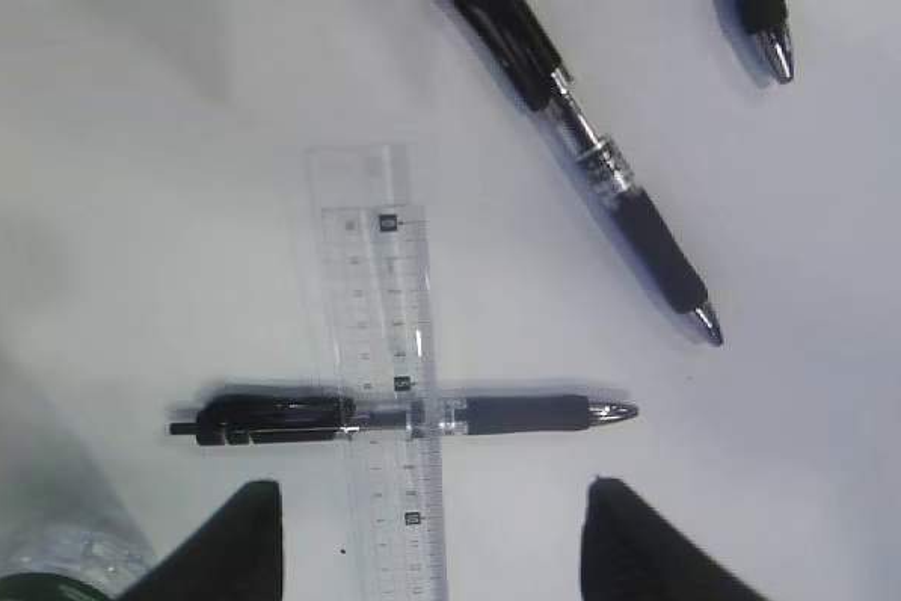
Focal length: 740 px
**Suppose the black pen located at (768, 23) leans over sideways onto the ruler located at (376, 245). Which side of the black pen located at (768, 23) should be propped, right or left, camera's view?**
left

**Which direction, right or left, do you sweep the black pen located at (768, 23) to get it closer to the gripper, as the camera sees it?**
left

